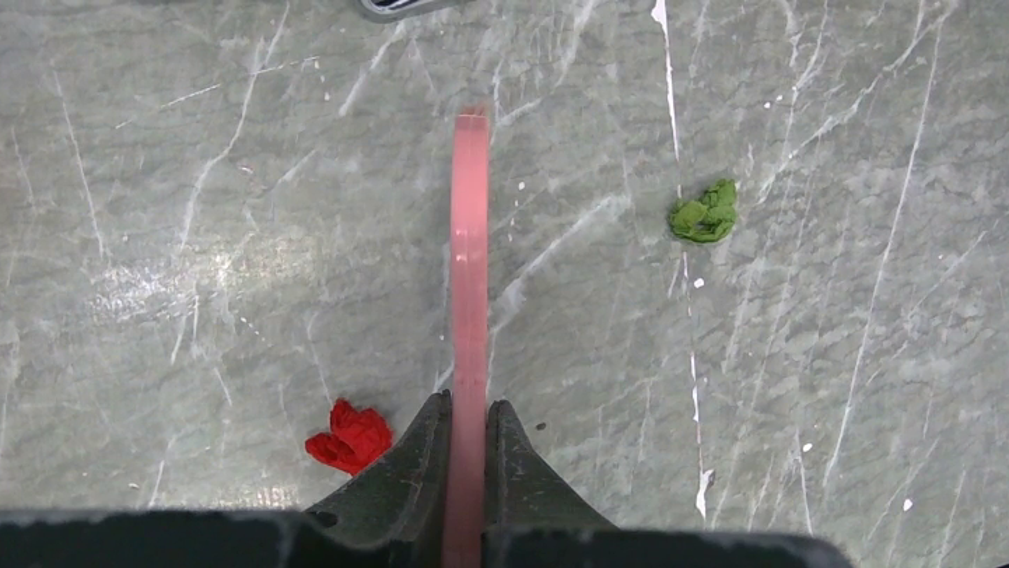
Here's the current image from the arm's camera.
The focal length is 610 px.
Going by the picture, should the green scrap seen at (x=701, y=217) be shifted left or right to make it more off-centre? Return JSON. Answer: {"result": "right"}
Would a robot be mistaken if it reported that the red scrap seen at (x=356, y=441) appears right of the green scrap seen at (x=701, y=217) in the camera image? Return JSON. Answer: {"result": "yes"}
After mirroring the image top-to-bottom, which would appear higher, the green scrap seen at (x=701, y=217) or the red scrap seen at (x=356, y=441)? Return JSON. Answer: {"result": "the red scrap"}
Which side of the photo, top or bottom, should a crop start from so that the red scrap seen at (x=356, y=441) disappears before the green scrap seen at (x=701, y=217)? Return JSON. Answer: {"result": "bottom"}
